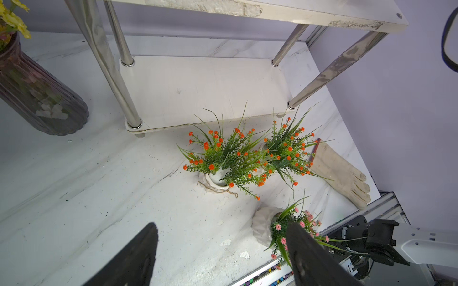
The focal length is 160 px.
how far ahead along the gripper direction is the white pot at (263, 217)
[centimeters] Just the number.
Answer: 20.9
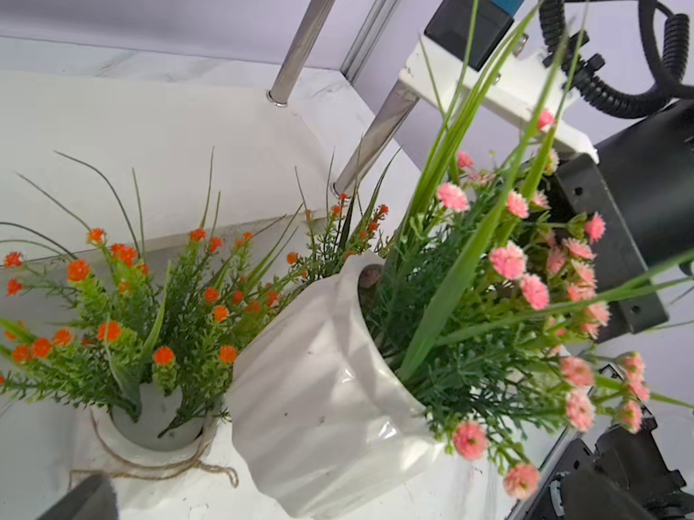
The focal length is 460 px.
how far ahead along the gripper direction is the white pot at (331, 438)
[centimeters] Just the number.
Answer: 6.2
